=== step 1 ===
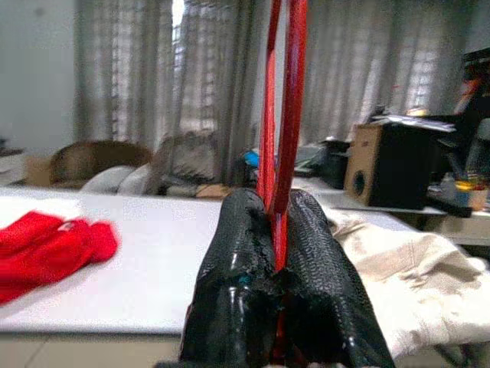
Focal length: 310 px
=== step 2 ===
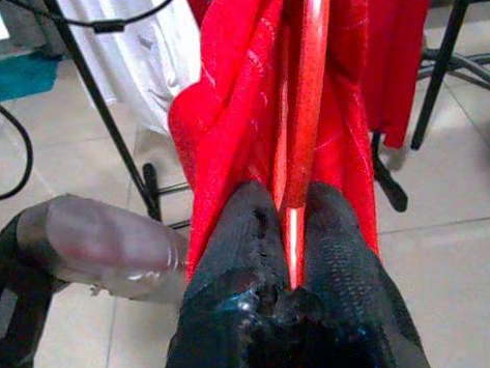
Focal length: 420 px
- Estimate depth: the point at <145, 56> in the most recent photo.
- It's roughly 82.8 centimetres from the lens.
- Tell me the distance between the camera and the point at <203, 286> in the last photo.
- Maybe 6.2 centimetres.
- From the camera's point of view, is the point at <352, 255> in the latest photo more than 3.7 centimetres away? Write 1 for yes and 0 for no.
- 1
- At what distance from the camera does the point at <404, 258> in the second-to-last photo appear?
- 60.4 centimetres.
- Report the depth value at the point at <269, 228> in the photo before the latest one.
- Somewhere near 7.0 centimetres.
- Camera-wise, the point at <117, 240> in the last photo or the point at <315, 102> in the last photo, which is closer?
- The nearer one is the point at <315, 102> in the last photo.
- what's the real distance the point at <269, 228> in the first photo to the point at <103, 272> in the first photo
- Around 57.3 centimetres.
